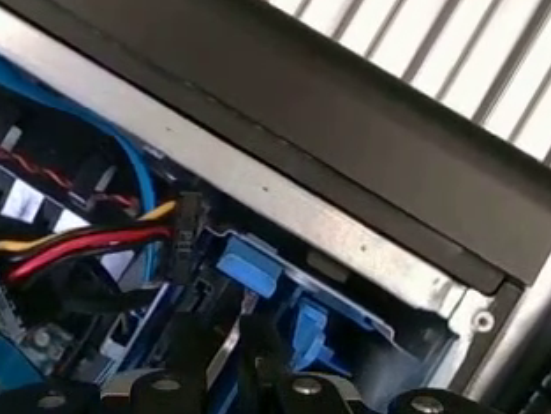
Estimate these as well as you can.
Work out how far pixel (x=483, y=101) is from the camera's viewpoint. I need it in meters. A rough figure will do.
approx. 0.36 m
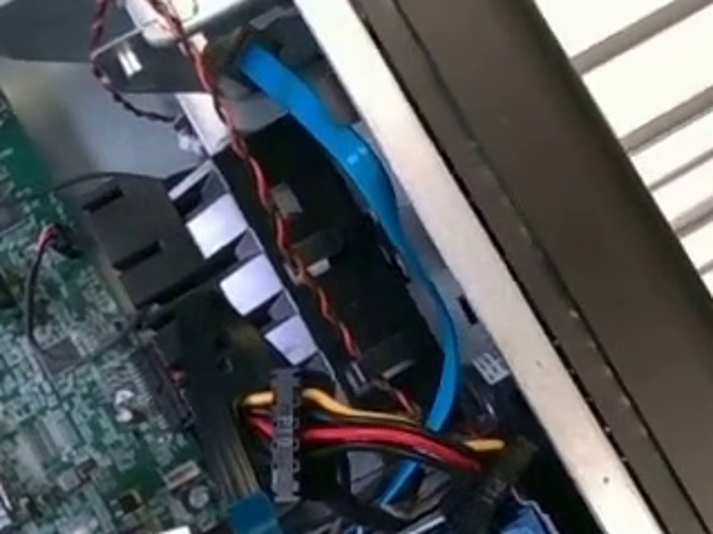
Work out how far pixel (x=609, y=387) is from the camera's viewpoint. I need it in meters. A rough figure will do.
approx. 0.18 m
